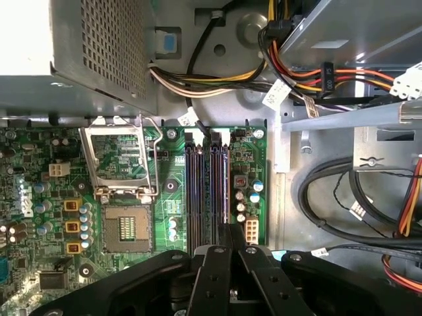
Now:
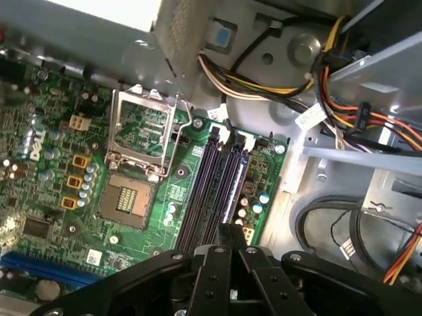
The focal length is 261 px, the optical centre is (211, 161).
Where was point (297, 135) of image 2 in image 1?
[273, 115]
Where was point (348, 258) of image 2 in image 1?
[361, 219]
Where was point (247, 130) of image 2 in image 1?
[222, 125]
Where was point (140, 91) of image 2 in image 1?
[103, 122]
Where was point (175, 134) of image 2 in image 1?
[152, 151]
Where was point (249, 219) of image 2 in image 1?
[251, 210]
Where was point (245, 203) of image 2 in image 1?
[241, 197]
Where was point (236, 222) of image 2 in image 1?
[238, 218]
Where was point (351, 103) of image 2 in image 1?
[314, 66]
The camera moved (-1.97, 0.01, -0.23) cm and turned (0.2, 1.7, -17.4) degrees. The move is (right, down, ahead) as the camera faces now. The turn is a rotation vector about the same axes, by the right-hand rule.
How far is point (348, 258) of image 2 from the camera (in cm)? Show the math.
In image 1: (361, 219)
Lens distortion: small
Corrected for the turn = (361, 219) rotated by (-0.2, -1.7, 17.4) degrees = (327, 260)
Parallax in x = 327 - 348 = -21 px
Pixels from centre = 327 - 211 = 116 px
Depth = (focal length * move right - pixels from centre * move ahead) / parallax = (261 * (-1.97) - 116 * (-0.23)) / (-21) = (-514.17 - (-26.68)) / (-21) = -487.49 / (-21) = 23.2 cm
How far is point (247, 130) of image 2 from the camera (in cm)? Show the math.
In image 1: (222, 125)
Lens distortion: small
Corrected for the turn = (222, 125) rotated by (-0.2, -1.7, 17.4) degrees = (224, 130)
Parallax in x = 224 - 247 = -23 px
Pixels from centre = 224 - 211 = 13 px
Depth = (focal length * move right - pixels from centre * move ahead) / parallax = (261 * (-1.97) - 13 * (-0.23)) / (-23) = (-514.17 - (-2.99)) / (-23) = -511.18 / (-23) = 22.2 cm
